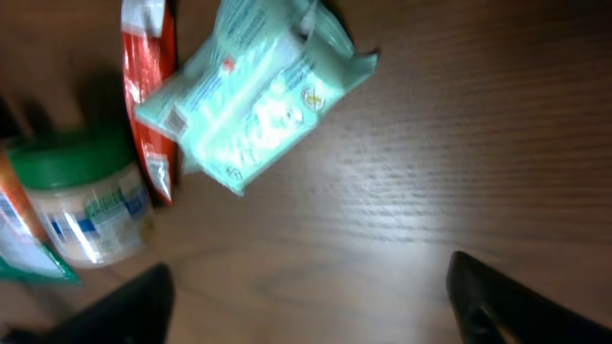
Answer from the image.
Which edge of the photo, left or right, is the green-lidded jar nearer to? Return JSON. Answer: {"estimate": "left"}
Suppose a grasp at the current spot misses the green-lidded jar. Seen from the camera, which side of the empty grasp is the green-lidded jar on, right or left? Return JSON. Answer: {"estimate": "left"}
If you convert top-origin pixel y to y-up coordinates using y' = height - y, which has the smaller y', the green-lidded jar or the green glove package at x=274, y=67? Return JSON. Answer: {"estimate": "the green-lidded jar"}
